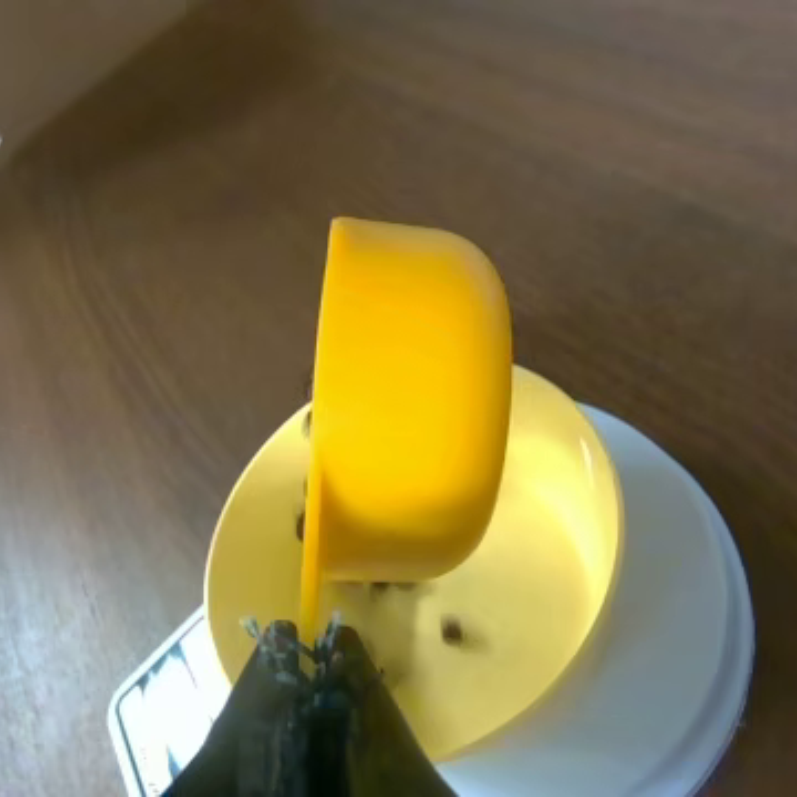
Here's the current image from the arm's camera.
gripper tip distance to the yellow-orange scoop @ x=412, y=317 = 4.9 centimeters
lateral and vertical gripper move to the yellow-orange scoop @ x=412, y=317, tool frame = right: 1.3 centimeters and up: 3.8 centimeters
